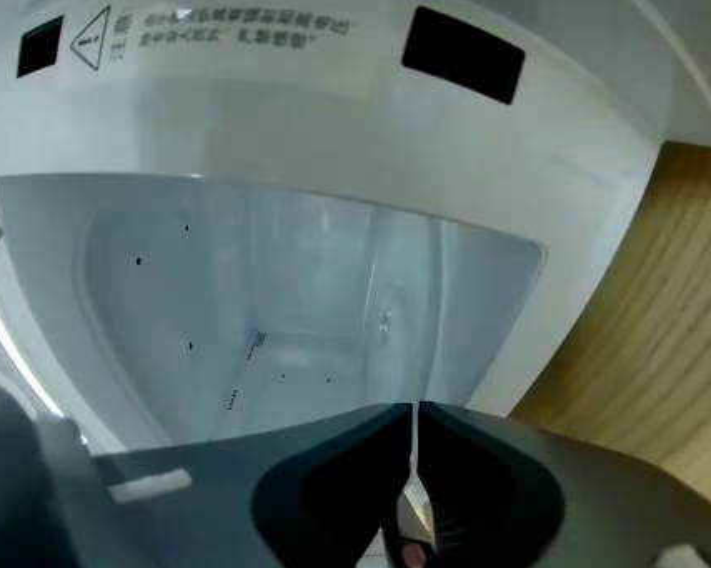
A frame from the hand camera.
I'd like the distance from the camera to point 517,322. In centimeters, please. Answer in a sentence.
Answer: Relative to the camera, point 517,322 sits at a depth of 6.4cm.
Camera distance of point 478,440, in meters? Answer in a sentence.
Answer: The distance from the camera to point 478,440 is 0.065m.
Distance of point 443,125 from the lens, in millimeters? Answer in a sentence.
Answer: Point 443,125 is at a depth of 40mm.
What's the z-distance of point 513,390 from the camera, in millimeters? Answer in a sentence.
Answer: The camera is separated from point 513,390 by 81mm.
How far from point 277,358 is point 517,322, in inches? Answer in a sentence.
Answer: Taking depth into account, point 517,322 and point 277,358 are 14.6in apart.
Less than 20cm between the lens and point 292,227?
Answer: No.
